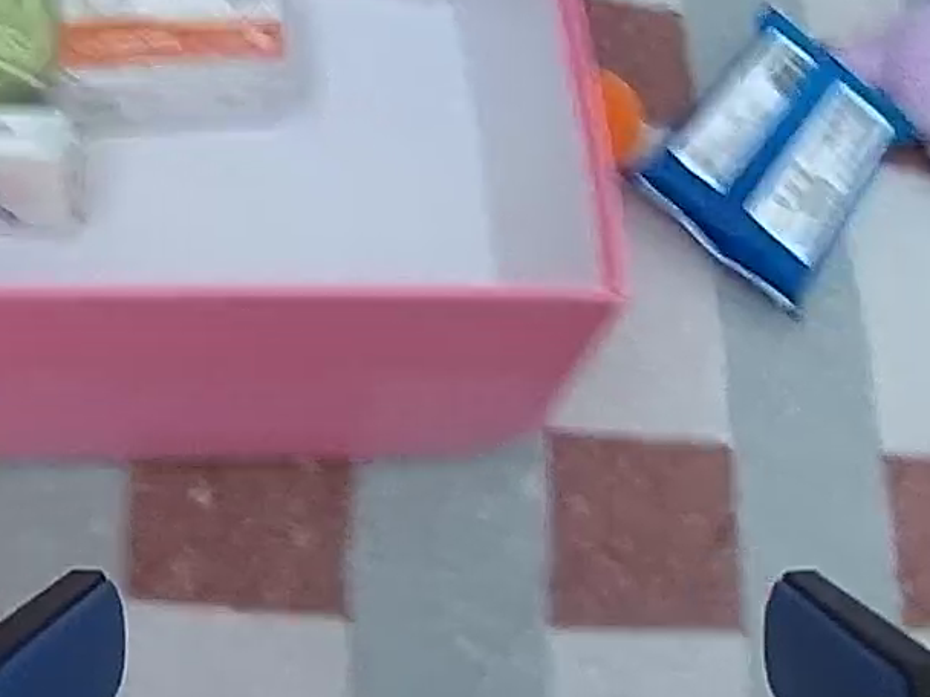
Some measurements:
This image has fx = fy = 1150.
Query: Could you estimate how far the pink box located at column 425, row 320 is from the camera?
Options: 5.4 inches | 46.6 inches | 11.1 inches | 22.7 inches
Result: 11.1 inches
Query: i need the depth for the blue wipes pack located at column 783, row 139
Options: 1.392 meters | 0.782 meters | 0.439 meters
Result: 0.439 meters
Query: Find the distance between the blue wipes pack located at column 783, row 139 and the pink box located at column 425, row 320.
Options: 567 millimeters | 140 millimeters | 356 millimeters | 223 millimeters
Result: 223 millimeters
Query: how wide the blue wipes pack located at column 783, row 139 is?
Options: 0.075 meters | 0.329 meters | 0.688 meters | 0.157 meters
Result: 0.075 meters
